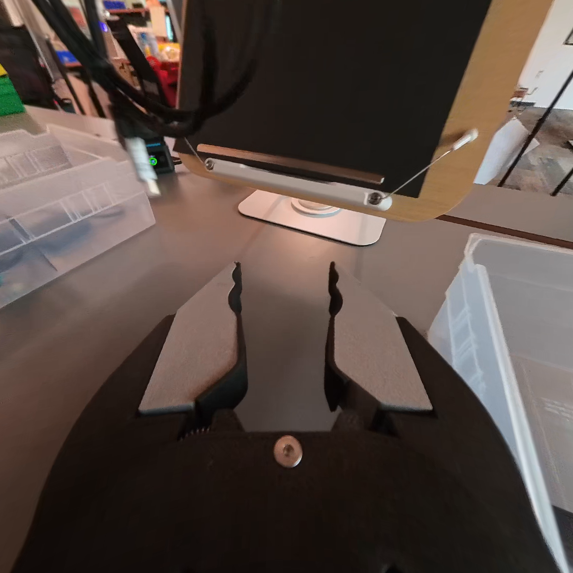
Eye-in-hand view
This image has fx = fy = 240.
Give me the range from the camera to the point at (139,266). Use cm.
29.7 centimetres
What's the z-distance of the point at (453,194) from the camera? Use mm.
220 millimetres
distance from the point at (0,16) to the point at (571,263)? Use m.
4.676 metres
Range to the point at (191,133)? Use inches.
6.2 inches
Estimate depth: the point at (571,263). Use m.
0.154 metres
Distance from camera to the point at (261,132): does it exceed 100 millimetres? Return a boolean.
true
